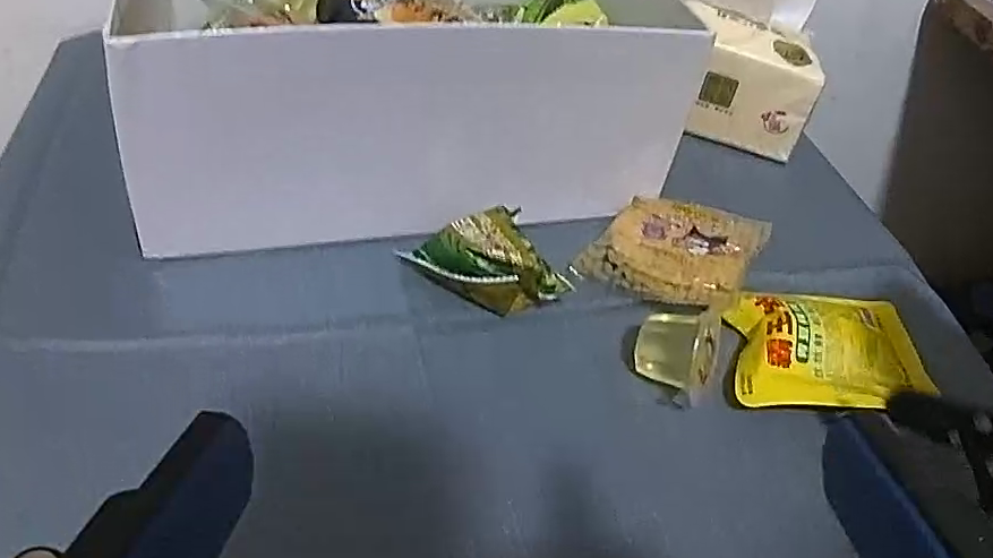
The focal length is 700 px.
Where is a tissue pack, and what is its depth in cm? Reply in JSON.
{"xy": [753, 82], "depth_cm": 45.3}
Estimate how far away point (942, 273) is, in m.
1.10
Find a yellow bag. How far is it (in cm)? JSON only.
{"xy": [821, 354], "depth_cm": 32.3}
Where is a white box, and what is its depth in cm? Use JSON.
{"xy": [395, 100], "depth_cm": 29.5}
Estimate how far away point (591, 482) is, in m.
0.27
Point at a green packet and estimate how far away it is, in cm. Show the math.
Location: (487, 263)
Edge pixels: (450, 224), (515, 311)
Size in the image = sqrt((515 - 450)^2 + (311 - 224)^2) = 109 px
Physical size ≈ 5.2 cm
Distance from the camera = focal length * physical size / size in the image = 700 * 5.2 / 109 = 33.4 cm
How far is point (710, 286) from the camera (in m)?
0.33
